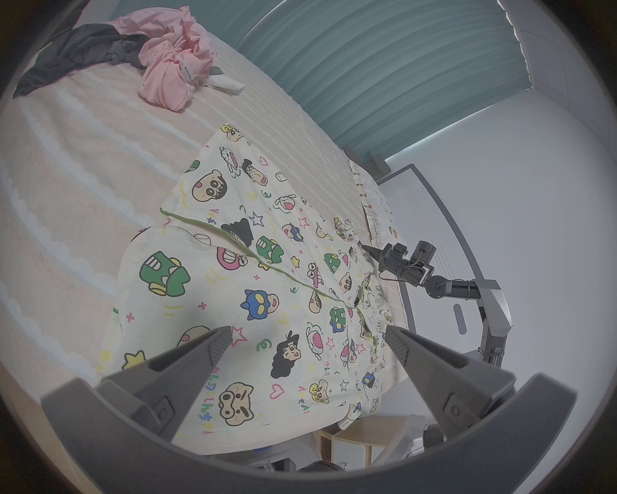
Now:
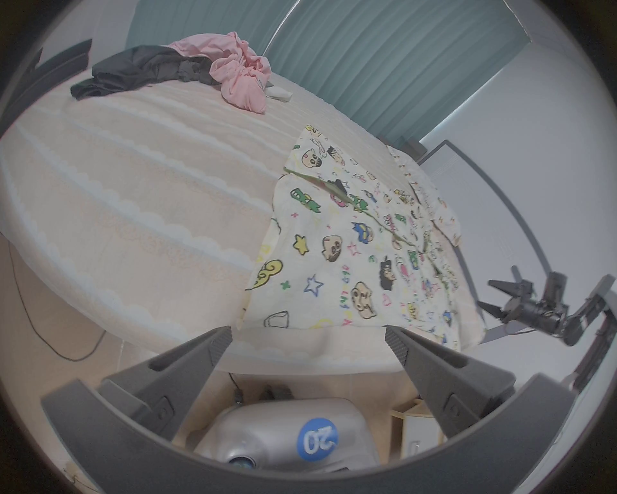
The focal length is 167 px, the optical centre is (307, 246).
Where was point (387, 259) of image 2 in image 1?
[291, 334]
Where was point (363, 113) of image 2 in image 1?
[336, 120]
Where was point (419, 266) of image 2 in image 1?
[345, 325]
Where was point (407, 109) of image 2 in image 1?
[380, 126]
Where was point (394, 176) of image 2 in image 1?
[346, 198]
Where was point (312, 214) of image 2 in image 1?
[165, 303]
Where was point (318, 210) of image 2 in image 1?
[182, 290]
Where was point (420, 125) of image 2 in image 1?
[390, 144]
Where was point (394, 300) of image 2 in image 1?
[290, 387]
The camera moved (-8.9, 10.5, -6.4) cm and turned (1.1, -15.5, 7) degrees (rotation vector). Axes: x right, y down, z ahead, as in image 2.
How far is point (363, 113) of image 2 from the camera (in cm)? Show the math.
Match in image 1: (336, 120)
Lens distortion: too large to triangulate
Depth by eye: about 124.3 cm
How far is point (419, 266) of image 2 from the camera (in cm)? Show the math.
Match in image 1: (345, 325)
Lens distortion: too large to triangulate
Depth by eye: about 35.2 cm
